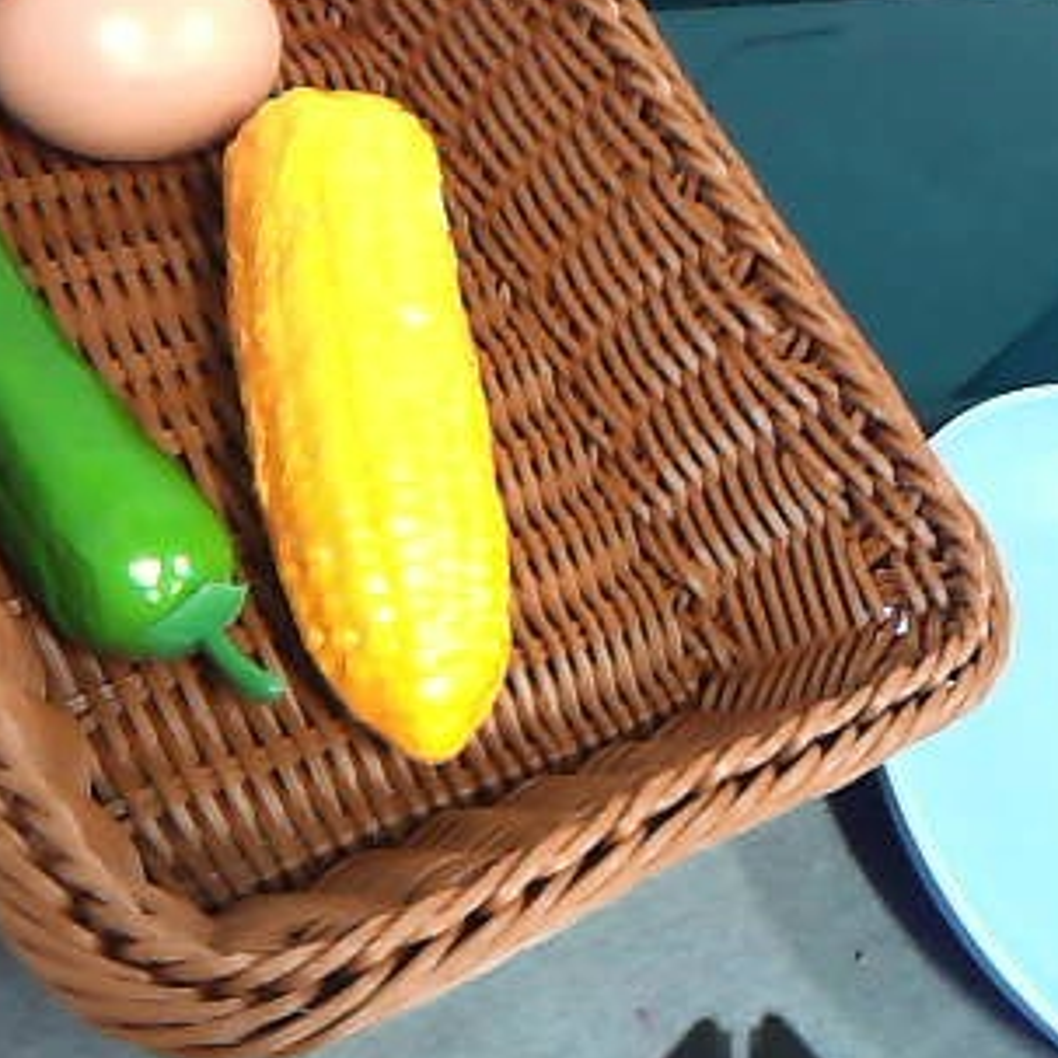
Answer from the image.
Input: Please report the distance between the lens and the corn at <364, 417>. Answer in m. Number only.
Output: 0.286
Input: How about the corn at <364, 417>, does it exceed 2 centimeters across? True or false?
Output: true
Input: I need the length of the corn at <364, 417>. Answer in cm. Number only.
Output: 13.4
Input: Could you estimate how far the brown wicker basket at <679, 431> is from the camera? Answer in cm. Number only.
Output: 34.7
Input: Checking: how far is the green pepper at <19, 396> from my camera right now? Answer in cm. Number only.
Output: 27.2
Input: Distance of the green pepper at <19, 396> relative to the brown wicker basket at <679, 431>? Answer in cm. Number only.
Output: 13.3
